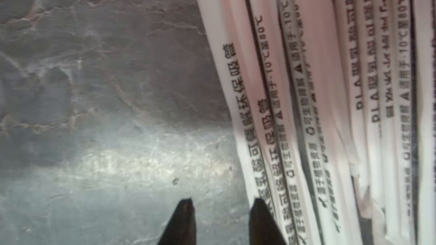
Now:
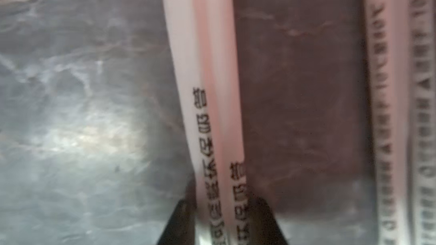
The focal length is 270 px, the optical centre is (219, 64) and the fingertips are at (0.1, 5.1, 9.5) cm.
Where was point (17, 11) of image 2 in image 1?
[22, 27]
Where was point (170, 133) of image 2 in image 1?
[130, 110]
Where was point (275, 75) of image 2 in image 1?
[202, 67]
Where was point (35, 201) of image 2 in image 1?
[31, 168]
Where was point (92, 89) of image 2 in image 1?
[74, 80]
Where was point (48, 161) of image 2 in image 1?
[41, 136]
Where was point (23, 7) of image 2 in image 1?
[27, 24]
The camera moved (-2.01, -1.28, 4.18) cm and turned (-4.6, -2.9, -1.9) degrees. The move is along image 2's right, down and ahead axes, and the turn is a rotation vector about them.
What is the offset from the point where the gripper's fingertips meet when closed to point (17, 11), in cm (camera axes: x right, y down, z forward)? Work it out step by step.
Same point in image 1: (22, 27)
Lens distortion: small
Corrected for the turn = (22, 27) rotated by (4.6, 2.9, 1.9) degrees = (41, 0)
Parallax in x = 41 - 17 = 24 px
Pixels from centre = 41 - 219 = -178 px
Depth = (focal length · move right - pixels from centre · move ahead) / parallax = (270 · (-2.01) - (-178) · 4.18) / 24 = (-542.7 - (-744.04)) / 24 = 201.34 / 24 = 8.4 cm
Right of the camera = (x - centre x) · depth / focal length = (17 - 219) · 8.4 / 270 = -6.3 cm
Down from the camera = (y - centre y) · depth / focal length = (11 - 64) · 8.4 / 270 = -1.6 cm
From the fingertips = (right, down, depth) - fingertips = (-6.3, -1.6, 8.4) - (0.1, 5.1, 9.5) = (-6.4, -6.7, -1.1) cm
Between the fingers? no
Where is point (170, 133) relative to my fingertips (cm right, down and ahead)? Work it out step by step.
Same point in image 1: (130, 110)
Lens distortion: small
Corrected for the turn = (130, 110) rotated by (4.6, 2.9, 1.9) degrees = (145, 85)
Parallax in y = 85 - 133 = -48 px
Pixels from centre = 85 - 64 = 21 px
Depth = (focal length · move down - pixels from centre · move ahead) / parallax = (270 · (-1.28) - 21 · 4.18) / (-48) = (-345.6 - 87.78) / (-48) = -433.38 / (-48) = 9.0 cm
Right of the camera = (x - centre x) · depth / focal length = (170 - 219) · 9.0 / 270 = -1.6 cm
Down from the camera = (y - centre y) · depth / focal length = (133 - 64) · 9.0 / 270 = 2.3 cm
From the fingertips = (right, down, depth) - fingertips = (-1.6, 2.3, 9.0) - (0.1, 5.1, 9.5) = (-1.7, -2.8, -0.5) cm
Between the fingers? no
